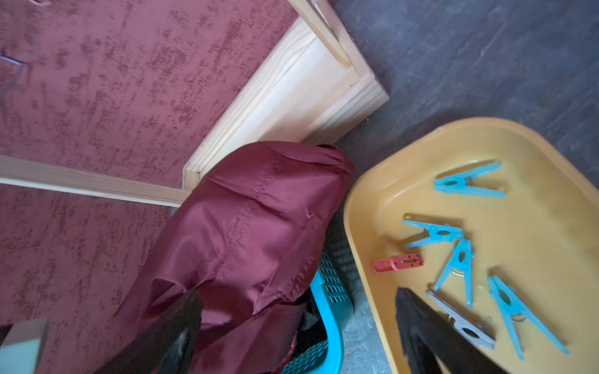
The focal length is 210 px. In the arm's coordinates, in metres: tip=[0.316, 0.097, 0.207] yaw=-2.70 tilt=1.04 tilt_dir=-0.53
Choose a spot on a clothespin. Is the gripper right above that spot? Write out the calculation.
Clothespin: at (510, 305)
Where the gripper would land: (420, 279)
Gap right in the picture: about 0.066 m
Gap up in the picture: about -0.015 m
Picture right, in the arm's axes = (cos(yaw), sin(yaw)) = (cos(-2.70), sin(-2.70)) = (-0.904, -0.427)
Picture up, in the arm's axes = (-sin(yaw), cos(yaw)) = (0.427, -0.904)
Move = gap right * picture right + gap up * picture up = 0.066 * (-0.904, -0.427) + (-0.015) * (0.427, -0.904) = (-0.066, -0.015) m
New position = tip + move = (0.316, 0.097) + (-0.066, -0.015) = (0.250, 0.082) m
Length of the move = sqrt((-0.066)^2 + (-0.015)^2) = 0.068 m
Lined up (within 0.02 m)? 0.068 >= 0.02, so no
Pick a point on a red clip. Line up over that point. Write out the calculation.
Red clip: at (404, 261)
Where the gripper would land: (420, 279)
Gap right in the picture: about -0.003 m
Gap up in the picture: about 0.017 m
Picture right, in the arm's axes = (cos(yaw), sin(yaw)) = (cos(-2.70), sin(-2.70)) = (-0.904, -0.427)
Picture up, in the arm's axes = (-sin(yaw), cos(yaw)) = (0.427, -0.904)
Move = gap right * picture right + gap up * picture up = -0.003 * (-0.904, -0.427) + 0.017 * (0.427, -0.904) = (0.010, -0.014) m
New position = tip + move = (0.316, 0.097) + (0.010, -0.014) = (0.326, 0.083) m
Length of the move = sqrt(0.010^2 + (-0.014)^2) = 0.017 m
Lined up to begin with (within 0.02 m)? 0.017 < 0.02, so yes
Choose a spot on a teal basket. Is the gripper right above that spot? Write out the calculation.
Teal basket: at (321, 359)
Where the gripper would land: (420, 279)
Gap right in the picture: about -0.065 m
Gap up in the picture: about -0.061 m
Picture right, in the arm's axes = (cos(yaw), sin(yaw)) = (cos(-2.70), sin(-2.70)) = (-0.904, -0.427)
Picture up, in the arm's axes = (-sin(yaw), cos(yaw)) = (0.427, -0.904)
Move = gap right * picture right + gap up * picture up = -0.065 * (-0.904, -0.427) + (-0.061) * (0.427, -0.904) = (0.033, 0.083) m
New position = tip + move = (0.316, 0.097) + (0.033, 0.083) = (0.349, 0.180) m
Length of the move = sqrt(0.033^2 + 0.083^2) = 0.089 m
Lined up (within 0.02 m)? 0.089 >= 0.02, so no
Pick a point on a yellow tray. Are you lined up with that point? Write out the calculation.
Yellow tray: at (533, 231)
Where the gripper would land: (420, 279)
Gap right in the picture: about 0.093 m
Gap up in the picture: about 0.040 m
Picture right, in the arm's axes = (cos(yaw), sin(yaw)) = (cos(-2.70), sin(-2.70)) = (-0.904, -0.427)
Picture up, in the arm's axes = (-sin(yaw), cos(yaw)) = (0.427, -0.904)
Move = gap right * picture right + gap up * picture up = 0.093 * (-0.904, -0.427) + 0.040 * (0.427, -0.904) = (-0.067, -0.076) m
New position = tip + move = (0.316, 0.097) + (-0.067, -0.076) = (0.249, 0.021) m
Length of the move = sqrt((-0.067)^2 + (-0.076)^2) = 0.101 m
Lined up (within 0.02 m)? 0.101 >= 0.02, so no
